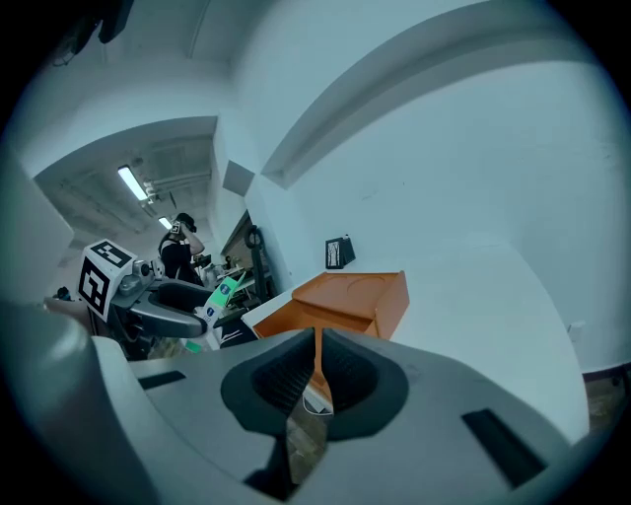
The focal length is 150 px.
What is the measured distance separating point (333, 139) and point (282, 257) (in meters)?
0.857

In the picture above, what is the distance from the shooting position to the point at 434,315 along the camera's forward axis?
0.245 meters

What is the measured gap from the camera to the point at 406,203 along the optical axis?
0.564m

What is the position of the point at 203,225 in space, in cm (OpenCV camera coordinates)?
(-382.8, -96.2, 436.3)

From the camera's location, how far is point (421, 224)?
544 mm

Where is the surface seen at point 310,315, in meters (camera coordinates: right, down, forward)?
(-0.016, 0.174, 0.402)

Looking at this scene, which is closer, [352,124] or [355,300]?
[355,300]

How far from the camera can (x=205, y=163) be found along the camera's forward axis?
2.552 metres

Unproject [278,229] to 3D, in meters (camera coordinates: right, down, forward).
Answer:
(-0.279, -0.181, 1.093)

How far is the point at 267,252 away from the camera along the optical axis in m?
1.298

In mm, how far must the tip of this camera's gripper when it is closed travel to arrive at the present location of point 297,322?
330

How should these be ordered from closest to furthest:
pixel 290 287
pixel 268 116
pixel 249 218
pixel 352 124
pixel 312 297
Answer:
pixel 312 297
pixel 352 124
pixel 268 116
pixel 290 287
pixel 249 218

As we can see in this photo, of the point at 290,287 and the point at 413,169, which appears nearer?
the point at 413,169

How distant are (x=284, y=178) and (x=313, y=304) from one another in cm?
108.0

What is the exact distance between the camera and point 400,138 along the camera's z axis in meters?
0.478

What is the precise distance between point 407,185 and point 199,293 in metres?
0.751

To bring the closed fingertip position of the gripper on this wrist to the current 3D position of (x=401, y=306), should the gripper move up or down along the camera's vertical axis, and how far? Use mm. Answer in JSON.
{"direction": "down", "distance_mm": 62}

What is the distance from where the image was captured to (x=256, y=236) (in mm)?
1276

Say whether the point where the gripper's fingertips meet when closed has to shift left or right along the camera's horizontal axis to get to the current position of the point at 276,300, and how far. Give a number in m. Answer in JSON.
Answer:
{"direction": "left", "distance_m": 0.166}

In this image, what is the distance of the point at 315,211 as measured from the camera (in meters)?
0.984

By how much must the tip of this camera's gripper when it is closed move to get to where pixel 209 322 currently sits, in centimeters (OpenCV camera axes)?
(-12.6, 3.3, 4.8)

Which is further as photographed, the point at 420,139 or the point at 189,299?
the point at 420,139

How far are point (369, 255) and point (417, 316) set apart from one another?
0.535m

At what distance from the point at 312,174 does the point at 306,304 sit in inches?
32.28

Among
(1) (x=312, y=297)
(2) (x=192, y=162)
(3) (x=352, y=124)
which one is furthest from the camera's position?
(2) (x=192, y=162)

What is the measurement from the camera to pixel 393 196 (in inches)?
23.38

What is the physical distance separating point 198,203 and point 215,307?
18.040 feet
